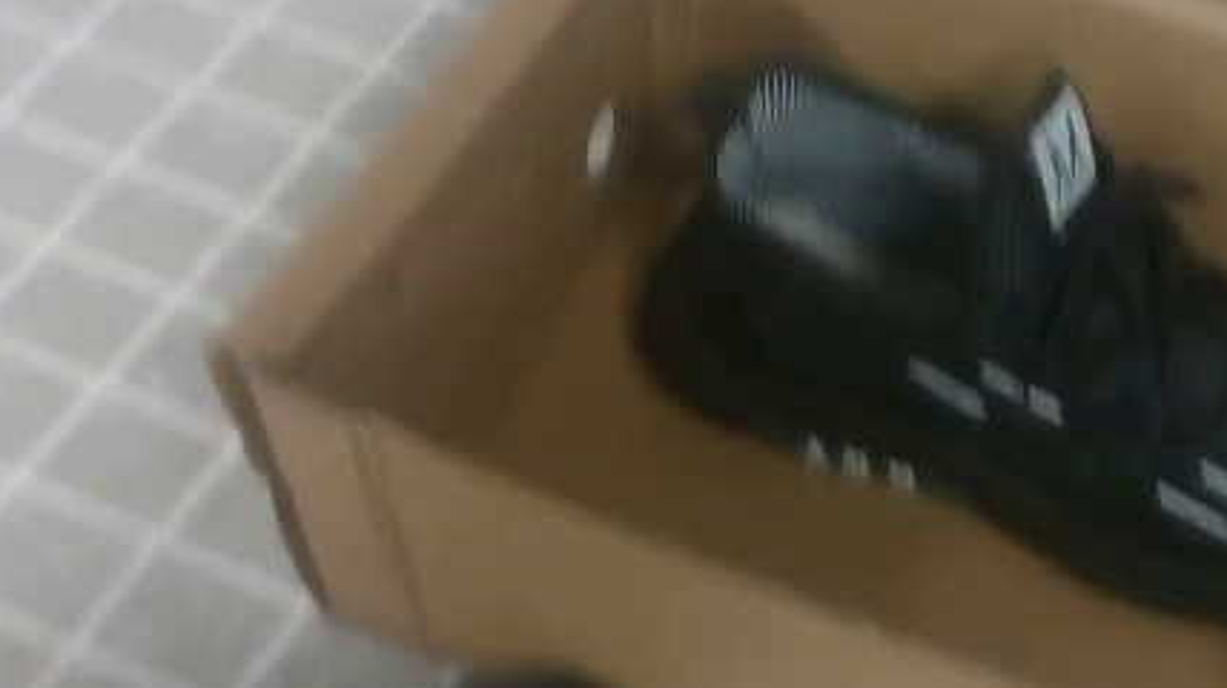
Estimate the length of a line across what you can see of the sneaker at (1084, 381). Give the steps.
Physical span: about 11.3 cm
Edge pixels: (1018, 535), (1172, 180)
Span in pixels = sqrt((1172 - 1018)^2 + (535 - 180)^2) = 387 px
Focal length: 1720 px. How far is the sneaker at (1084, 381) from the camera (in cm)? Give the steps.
Depth = focal length * physical span / span in pixels = 1720 * 11.3 / 387 = 50.2 cm
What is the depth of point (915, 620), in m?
0.502
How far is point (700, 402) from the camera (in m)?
0.528
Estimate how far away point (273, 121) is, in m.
0.595
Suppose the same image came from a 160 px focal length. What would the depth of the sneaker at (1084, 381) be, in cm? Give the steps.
Depth = focal length * physical span / span in pixels = 160 * 11.3 / 387 = 4.7 cm
